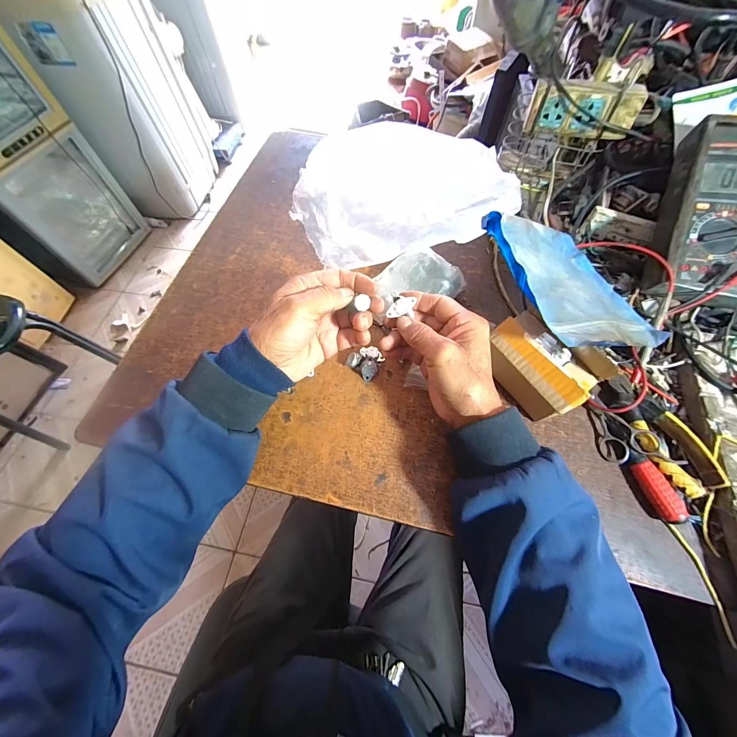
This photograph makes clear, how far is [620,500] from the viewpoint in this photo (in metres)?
0.32

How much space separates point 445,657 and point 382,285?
0.57 metres

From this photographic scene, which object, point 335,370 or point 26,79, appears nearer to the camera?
point 335,370

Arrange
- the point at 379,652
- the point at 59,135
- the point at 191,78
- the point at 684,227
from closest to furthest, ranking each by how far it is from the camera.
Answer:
the point at 684,227, the point at 379,652, the point at 59,135, the point at 191,78

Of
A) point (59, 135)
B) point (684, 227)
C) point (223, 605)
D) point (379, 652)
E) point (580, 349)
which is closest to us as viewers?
point (580, 349)

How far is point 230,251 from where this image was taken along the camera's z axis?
0.45m

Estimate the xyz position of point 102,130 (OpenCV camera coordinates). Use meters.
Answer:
(-1.147, -1.026, 1.336)

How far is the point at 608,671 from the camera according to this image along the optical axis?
0.21 m

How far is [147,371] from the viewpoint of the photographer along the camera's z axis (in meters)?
0.37

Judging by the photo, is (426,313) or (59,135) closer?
(426,313)

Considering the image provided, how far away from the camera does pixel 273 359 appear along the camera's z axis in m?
0.28

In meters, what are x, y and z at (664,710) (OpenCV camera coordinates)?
(0.197, 0.228, 0.206)

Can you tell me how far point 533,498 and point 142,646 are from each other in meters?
1.23

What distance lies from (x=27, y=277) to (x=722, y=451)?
2022 mm

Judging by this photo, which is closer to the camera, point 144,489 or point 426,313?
point 144,489

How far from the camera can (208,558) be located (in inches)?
39.18

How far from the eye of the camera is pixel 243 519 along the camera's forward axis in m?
1.06

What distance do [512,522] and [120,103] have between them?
1.93m

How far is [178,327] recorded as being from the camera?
39.5 centimetres

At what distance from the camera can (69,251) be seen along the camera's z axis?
1512 mm

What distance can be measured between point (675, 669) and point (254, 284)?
63.1 centimetres

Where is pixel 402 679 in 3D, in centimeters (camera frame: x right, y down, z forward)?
(5.1, 46.0, 45.9)

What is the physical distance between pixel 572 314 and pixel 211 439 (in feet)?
1.21
